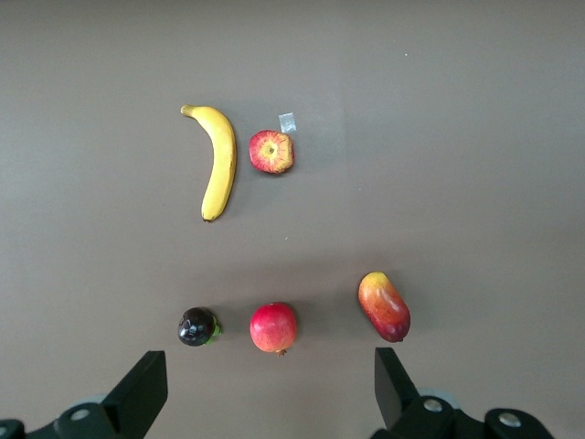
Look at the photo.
Is the apple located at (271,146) more than 0.1 m wide?
Answer:
nope
what move in the camera's directions, left/right, up/down and forward/back, gets the apple located at (271,146) to where the curved yellow banana located at (214,123) is? Measure in m. No need to be exact.
Answer:
left by 0.09 m, then up by 0.04 m, then forward by 0.02 m
